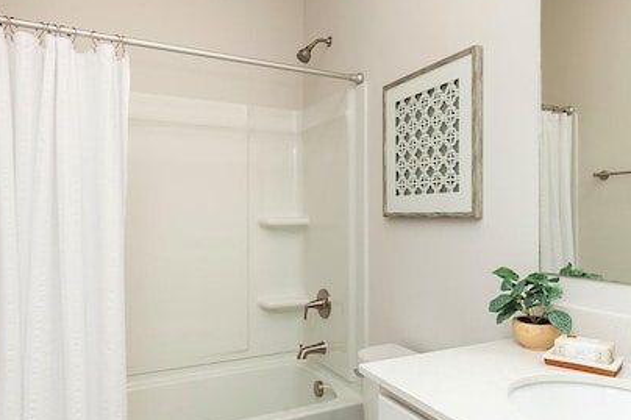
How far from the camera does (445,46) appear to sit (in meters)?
1.51

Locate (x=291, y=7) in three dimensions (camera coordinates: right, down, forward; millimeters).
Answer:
(-123, -1153, 2683)

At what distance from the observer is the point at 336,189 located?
220 cm

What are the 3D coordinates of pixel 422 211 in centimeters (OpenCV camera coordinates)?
(39, 1, 158)

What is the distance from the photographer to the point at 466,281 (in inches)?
55.6

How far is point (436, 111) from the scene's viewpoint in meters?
1.53

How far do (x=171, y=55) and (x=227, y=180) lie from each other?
26.3 inches

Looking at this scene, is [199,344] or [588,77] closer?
[588,77]

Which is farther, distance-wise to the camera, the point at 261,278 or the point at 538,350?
the point at 261,278

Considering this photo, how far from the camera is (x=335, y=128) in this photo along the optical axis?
2.24 m

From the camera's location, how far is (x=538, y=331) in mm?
1059

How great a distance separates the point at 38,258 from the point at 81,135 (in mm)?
428

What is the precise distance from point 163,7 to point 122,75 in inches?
35.1

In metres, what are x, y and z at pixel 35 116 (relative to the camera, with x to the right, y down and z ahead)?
(-0.89, -0.29, 1.57)

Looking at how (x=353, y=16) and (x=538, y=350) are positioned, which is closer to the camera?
(x=538, y=350)

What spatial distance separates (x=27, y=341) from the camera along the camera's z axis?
1.46 m

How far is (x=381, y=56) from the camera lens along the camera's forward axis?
6.21 ft

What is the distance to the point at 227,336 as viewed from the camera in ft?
7.99

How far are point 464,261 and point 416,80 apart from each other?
680 millimetres

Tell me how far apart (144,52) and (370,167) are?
129 cm

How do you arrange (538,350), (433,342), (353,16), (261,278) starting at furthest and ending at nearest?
(261,278)
(353,16)
(433,342)
(538,350)

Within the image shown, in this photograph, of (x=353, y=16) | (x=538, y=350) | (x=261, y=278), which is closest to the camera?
(x=538, y=350)

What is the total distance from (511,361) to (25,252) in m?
1.47
